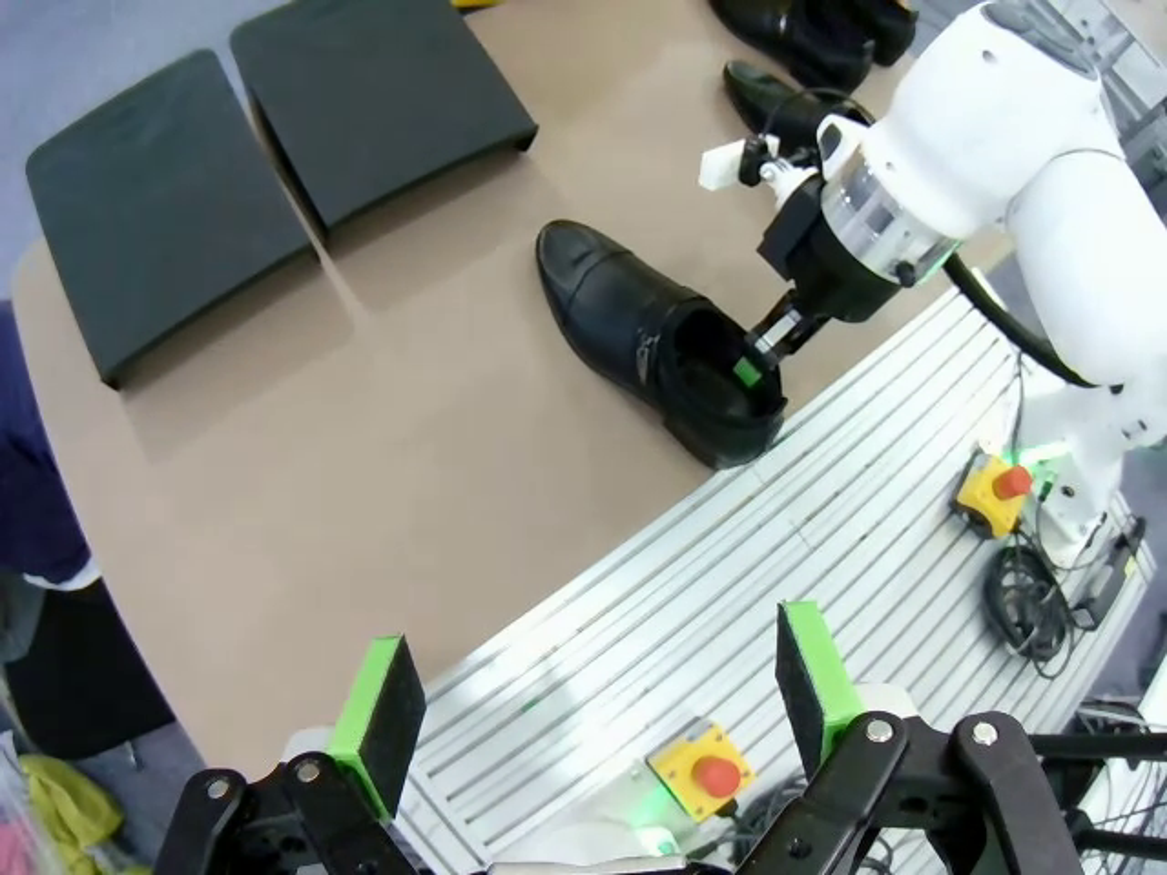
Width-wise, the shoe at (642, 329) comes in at 9.6 cm.
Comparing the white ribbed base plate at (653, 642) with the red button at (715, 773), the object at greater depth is the white ribbed base plate.
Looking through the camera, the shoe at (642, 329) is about 50.8 cm away.
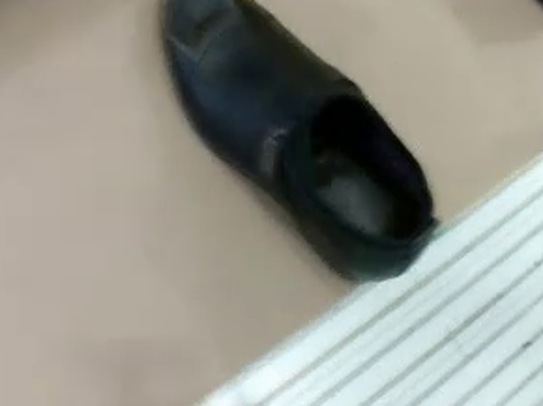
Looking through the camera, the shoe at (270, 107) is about 43.0 cm away.
